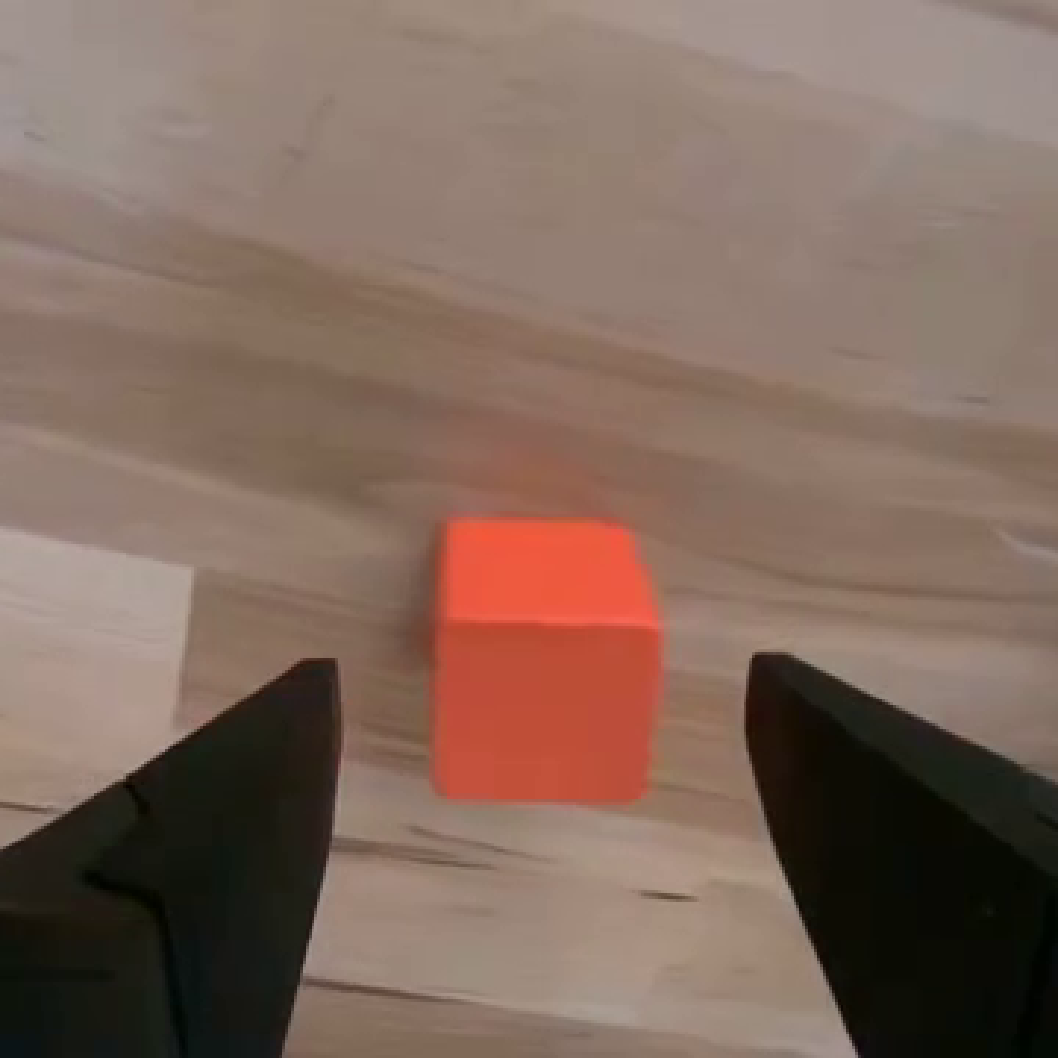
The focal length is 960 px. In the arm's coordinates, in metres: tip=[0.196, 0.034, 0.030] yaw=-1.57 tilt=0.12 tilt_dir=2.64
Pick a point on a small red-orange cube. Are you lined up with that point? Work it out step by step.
Small red-orange cube: at (548, 627)
Where the gripper would land: (555, 618)
Offset right in the picture ≈ 0.000 m
Offset up in the picture ≈ 0.000 m
Picture right, in the arm's axes = (cos(yaw), sin(yaw)) = (cos(-1.57), sin(-1.57)) = (0.001, -1.000)
Picture up, in the arm's axes = (-sin(yaw), cos(yaw)) = (1.000, 0.001)
Move = offset right × picture right + offset up × picture up = 0.000 × (0.001, -1.000) + 0.000 × (1.000, 0.001) = (0.000, 0.000) m
New position = tip + move = (0.196, 0.034) + (0.000, 0.000) = (0.196, 0.034) m
Distance to move = √(0.000² + 0.000²) = 0.000 m
Lined up (within 0.02 m)? 0.000 < 0.02, so yes
